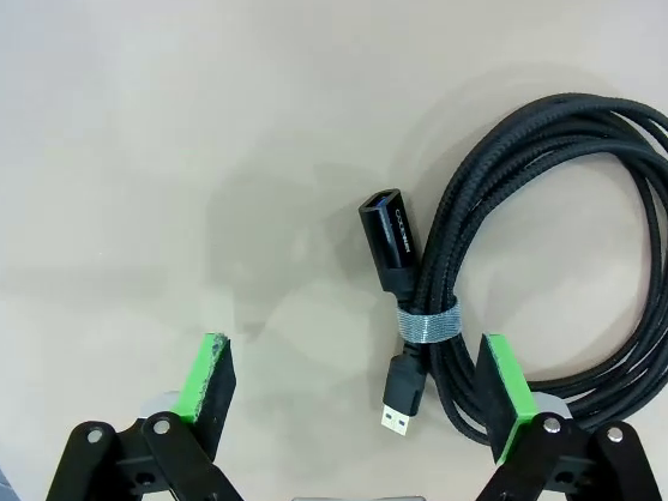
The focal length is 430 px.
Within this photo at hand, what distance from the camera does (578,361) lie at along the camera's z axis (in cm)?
16.1

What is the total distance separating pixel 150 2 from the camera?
127 mm

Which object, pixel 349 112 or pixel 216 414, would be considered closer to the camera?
pixel 216 414

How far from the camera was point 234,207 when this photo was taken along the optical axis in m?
0.147

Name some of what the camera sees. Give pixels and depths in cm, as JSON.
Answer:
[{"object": "desk", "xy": [130, 155], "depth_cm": 14.3}]

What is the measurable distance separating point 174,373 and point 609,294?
184 millimetres

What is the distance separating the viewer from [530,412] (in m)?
0.099

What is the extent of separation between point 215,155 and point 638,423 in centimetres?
23.5

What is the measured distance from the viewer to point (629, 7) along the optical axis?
12.0 cm

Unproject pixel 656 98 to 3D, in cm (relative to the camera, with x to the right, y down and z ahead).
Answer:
(12.7, -6.2, 13.0)

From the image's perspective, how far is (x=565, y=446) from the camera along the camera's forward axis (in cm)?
8.6

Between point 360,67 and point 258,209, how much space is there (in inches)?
2.32

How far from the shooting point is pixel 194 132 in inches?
5.53

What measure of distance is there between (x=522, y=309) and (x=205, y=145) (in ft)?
0.430

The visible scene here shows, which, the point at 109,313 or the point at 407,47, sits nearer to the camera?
the point at 407,47

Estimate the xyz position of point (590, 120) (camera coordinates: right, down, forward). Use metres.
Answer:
(0.087, -0.045, 0.125)

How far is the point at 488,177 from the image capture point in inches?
5.08

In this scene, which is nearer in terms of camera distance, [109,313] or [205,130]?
[205,130]
